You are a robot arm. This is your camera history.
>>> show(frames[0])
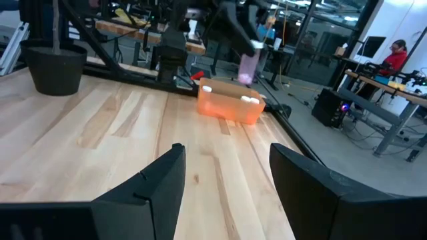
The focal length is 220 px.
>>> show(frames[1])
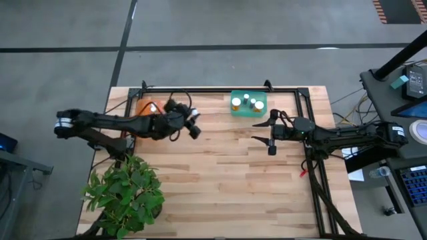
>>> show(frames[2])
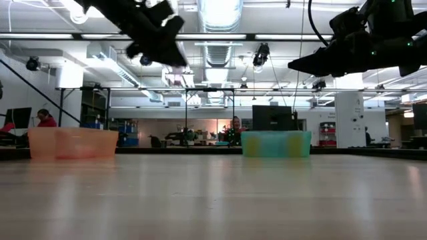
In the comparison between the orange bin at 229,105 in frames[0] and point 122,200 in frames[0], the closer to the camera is point 122,200 in frames[0].
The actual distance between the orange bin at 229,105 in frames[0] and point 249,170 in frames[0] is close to 0.206 meters.
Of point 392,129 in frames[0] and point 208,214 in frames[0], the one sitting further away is point 392,129 in frames[0].
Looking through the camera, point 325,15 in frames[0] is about 4.543 meters away.
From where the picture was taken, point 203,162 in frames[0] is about 0.404 meters away.
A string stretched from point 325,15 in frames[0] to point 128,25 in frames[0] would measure 4.452 meters.
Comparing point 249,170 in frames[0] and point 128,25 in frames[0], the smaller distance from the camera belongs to point 249,170 in frames[0].
